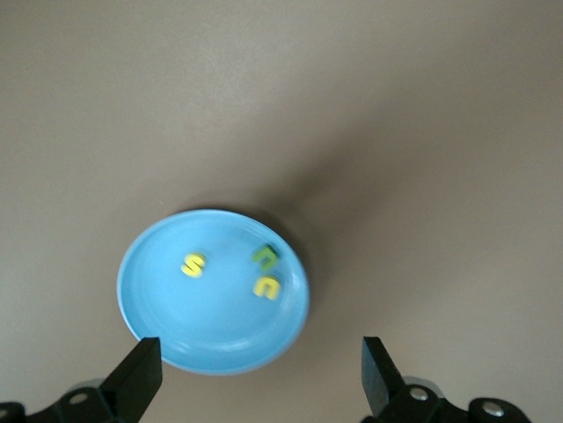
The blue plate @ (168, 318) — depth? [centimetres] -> 37.8 centimeters
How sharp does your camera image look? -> Slightly soft and blurry
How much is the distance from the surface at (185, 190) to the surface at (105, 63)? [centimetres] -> 13.3 centimeters
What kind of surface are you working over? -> It is a plain, smooth, greyish-beige surface.
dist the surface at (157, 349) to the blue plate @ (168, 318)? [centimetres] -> 25.1 centimeters
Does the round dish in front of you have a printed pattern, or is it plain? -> It is plain, with a smooth, slightly shiny finish and no printed pattern.
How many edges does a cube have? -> A cube has twelve edges.
